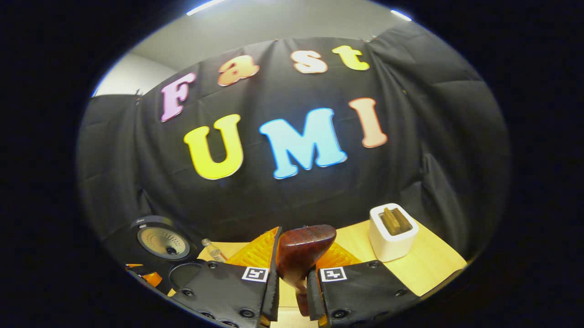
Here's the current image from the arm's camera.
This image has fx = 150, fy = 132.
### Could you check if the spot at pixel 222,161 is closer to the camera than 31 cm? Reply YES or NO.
NO

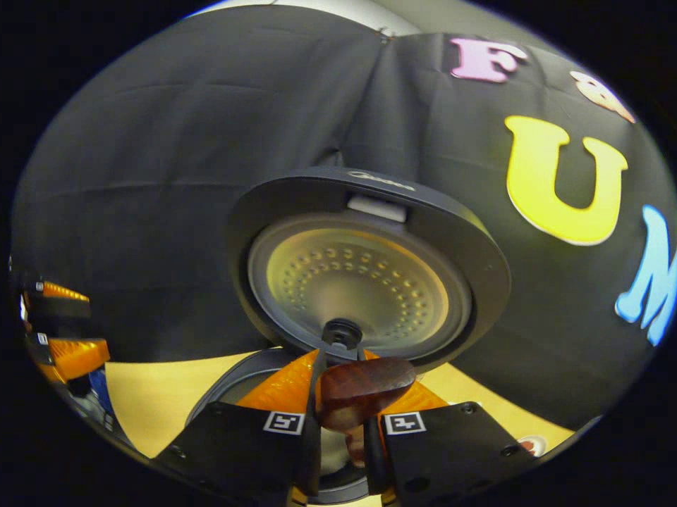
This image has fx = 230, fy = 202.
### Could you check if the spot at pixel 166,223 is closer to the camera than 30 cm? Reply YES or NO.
NO

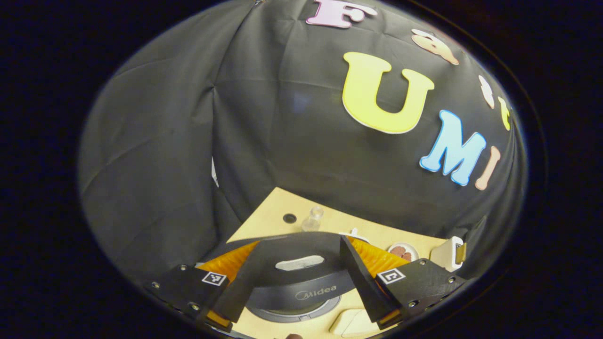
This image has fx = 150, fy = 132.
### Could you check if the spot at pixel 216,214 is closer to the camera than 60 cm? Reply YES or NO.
NO

